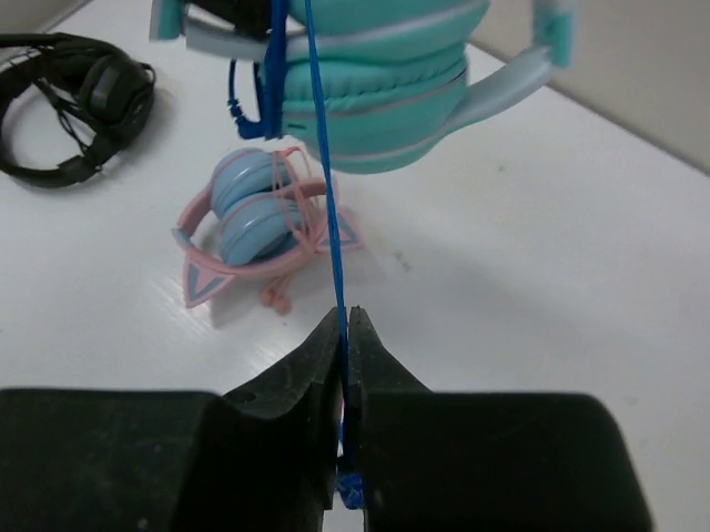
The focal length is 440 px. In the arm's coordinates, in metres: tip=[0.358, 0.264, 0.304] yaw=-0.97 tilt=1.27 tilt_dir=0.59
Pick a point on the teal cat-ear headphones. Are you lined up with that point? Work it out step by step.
Teal cat-ear headphones: pixel (397, 91)
Spot straight below the gripper: (349, 400)
Error right in the image ≈ 0.017 m
Error up in the image ≈ 0.084 m
Image right, in the arm's axes = (cos(yaw), sin(yaw)) = (cos(-0.97), sin(-0.97)) = (0.565, -0.825)
Image up, in the arm's axes = (-sin(yaw), cos(yaw)) = (0.825, 0.565)
Move = error right * image right + error up * image up = 0.017 * (0.565, -0.825) + 0.084 * (0.825, 0.565) = (0.079, 0.033) m
New position = tip + move = (0.358, 0.264) + (0.079, 0.033) = (0.437, 0.297) m
Length of the move = sqrt(0.079^2 + 0.033^2) = 0.086 m
Lined up (within 0.02 m)? 0.086 >= 0.02, so no
